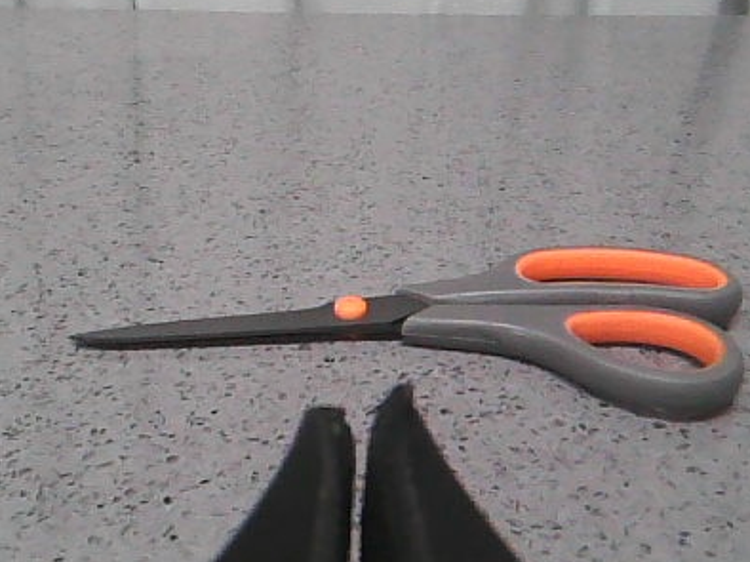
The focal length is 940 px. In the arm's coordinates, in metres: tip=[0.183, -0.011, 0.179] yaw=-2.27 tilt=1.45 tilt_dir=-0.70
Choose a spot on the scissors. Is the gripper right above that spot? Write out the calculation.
Scissors: at (514, 322)
Going straight down, the gripper lands: below the picture
Offset right in the picture: about 0.048 m
Offset up in the picture: about 0.137 m
Picture right, in the arm's axes = (cos(yaw), sin(yaw)) = (cos(-2.27), sin(-2.27)) = (-0.644, -0.765)
Picture up, in the arm's axes = (-sin(yaw), cos(yaw)) = (0.765, -0.644)
Move = offset right * picture right + offset up * picture up = 0.048 * (-0.644, -0.765) + 0.137 * (0.765, -0.644) = (0.074, -0.125) m
Goal = tip + move = (0.183, -0.011) + (0.074, -0.125) = (0.257, -0.136) m
Length of the move = sqrt(0.074^2 + (-0.125)^2) = 0.145 m
Lined up (within 0.02 m)? 0.145 >= 0.02, so no
